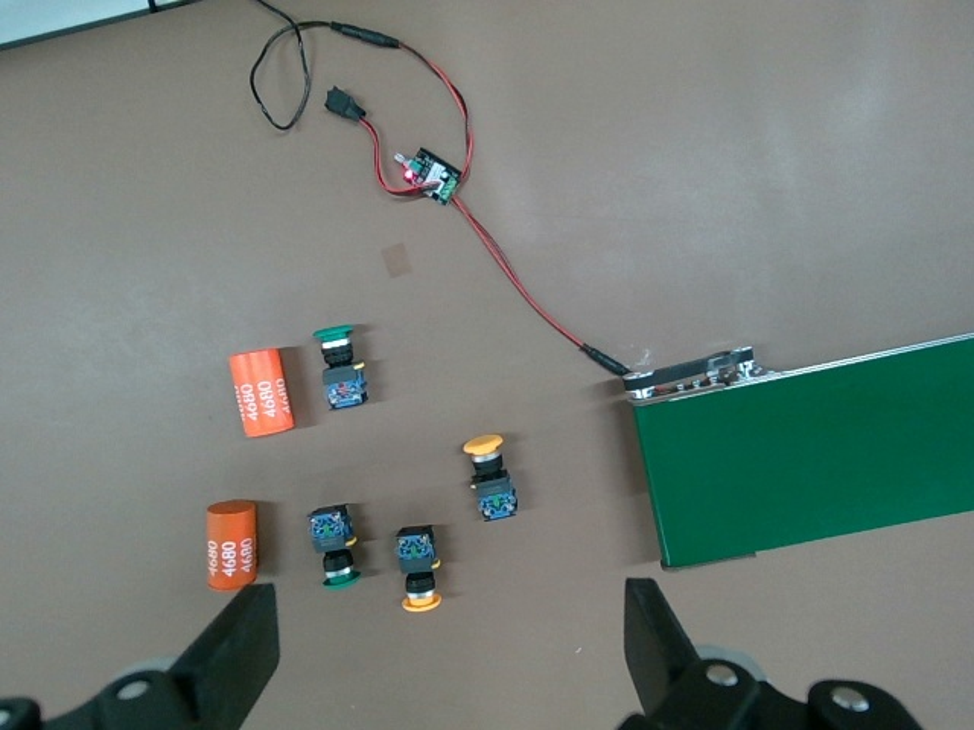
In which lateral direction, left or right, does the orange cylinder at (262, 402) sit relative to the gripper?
Left.
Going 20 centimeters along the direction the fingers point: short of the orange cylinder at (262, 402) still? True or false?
True.
